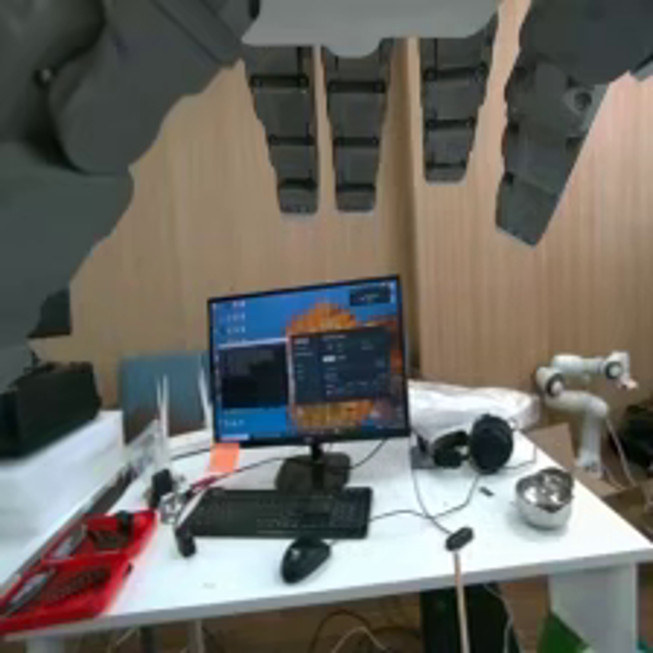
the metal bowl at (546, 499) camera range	80.6 centimeters
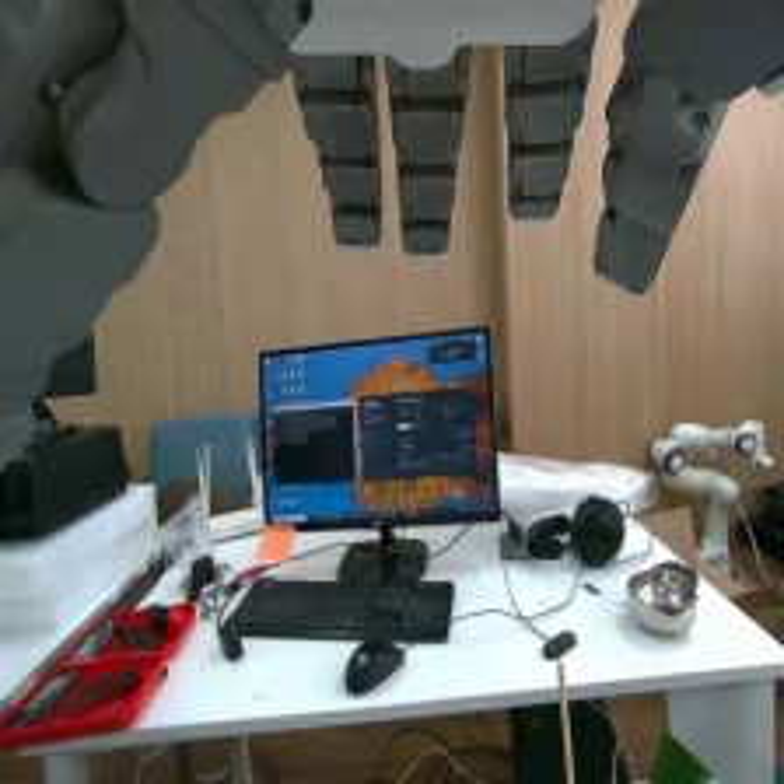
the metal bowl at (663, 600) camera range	80.3 centimeters
